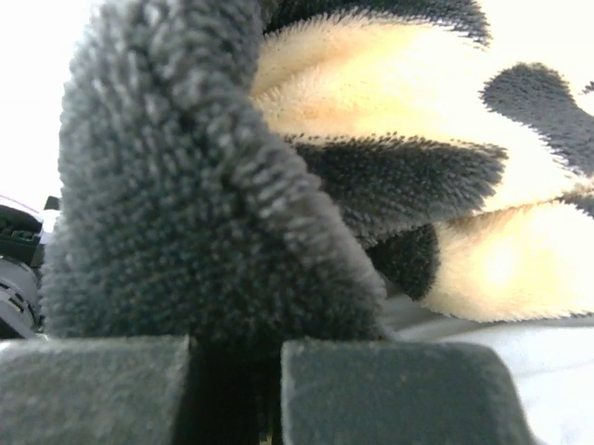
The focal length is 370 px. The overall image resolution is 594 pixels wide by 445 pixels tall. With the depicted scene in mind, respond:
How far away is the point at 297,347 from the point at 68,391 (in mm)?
20

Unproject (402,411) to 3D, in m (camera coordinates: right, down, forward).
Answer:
(0.008, 0.015, 0.029)

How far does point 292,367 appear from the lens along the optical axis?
0.102 ft

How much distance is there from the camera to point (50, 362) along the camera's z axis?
32mm

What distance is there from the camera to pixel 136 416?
29mm

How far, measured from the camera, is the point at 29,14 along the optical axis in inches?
23.08

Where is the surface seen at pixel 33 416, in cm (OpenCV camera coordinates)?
(-2.1, 1.5, 2.9)

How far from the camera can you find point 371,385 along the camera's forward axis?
3.0 cm

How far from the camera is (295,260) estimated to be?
7.3cm

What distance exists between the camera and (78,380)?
31 millimetres

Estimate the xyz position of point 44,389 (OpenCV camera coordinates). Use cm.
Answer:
(-2.2, 1.4, 3.0)

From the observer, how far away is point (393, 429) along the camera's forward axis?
28mm

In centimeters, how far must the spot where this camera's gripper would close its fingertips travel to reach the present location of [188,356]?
11.2

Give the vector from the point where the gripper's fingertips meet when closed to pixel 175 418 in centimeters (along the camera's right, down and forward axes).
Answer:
(-0.6, -0.1, -11.5)

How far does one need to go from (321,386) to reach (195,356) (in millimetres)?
16

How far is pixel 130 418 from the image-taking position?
2.9 cm

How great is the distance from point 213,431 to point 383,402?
2.9 centimetres
